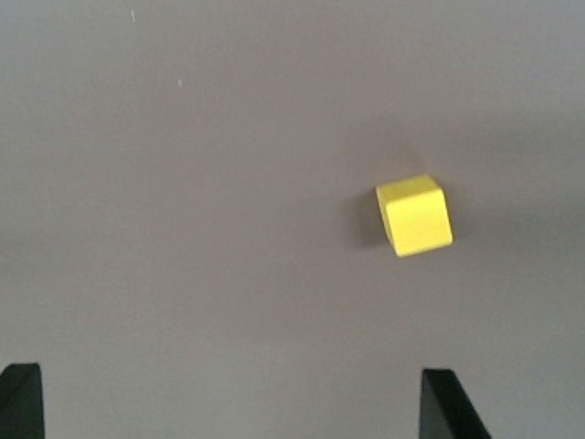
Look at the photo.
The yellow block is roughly 52 millimetres across.
